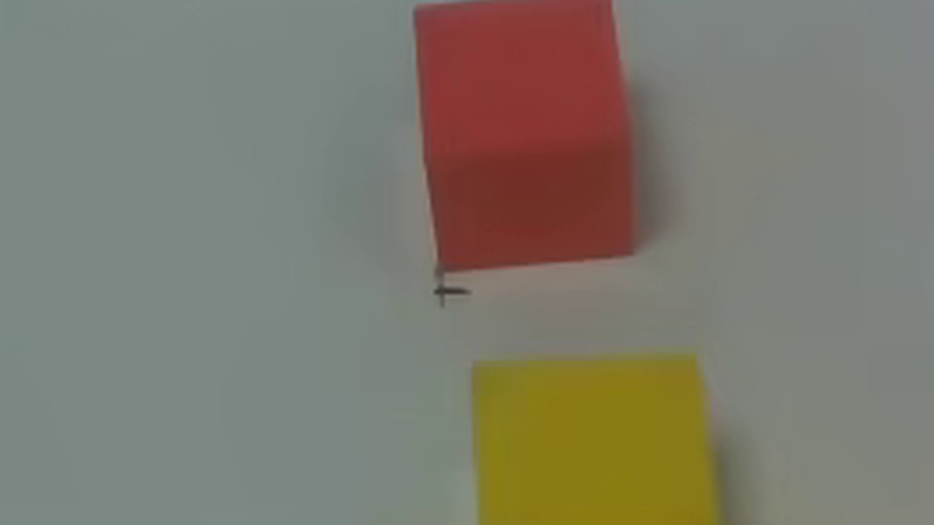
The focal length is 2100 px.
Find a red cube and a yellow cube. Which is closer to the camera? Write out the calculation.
Red cube: at (526, 124), depth ~ 40.7 cm
Yellow cube: at (596, 502), depth ~ 35.6 cm
Depths: 35.6 < 40.7
Answer: yellow cube
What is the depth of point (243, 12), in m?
0.493
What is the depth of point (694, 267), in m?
0.424
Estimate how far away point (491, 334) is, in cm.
42.3
